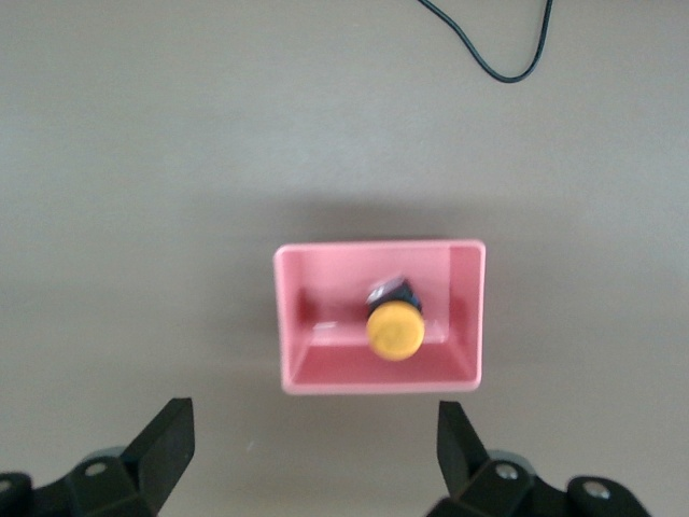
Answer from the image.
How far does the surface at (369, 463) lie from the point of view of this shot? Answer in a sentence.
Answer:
The distance from the camera to the surface at (369, 463) is 39.7 centimetres.
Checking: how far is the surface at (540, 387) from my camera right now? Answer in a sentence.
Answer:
From where the picture was taken, the surface at (540, 387) is about 38.1 centimetres away.
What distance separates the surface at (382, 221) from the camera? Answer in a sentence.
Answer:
Looking through the camera, the surface at (382, 221) is about 35.6 centimetres away.
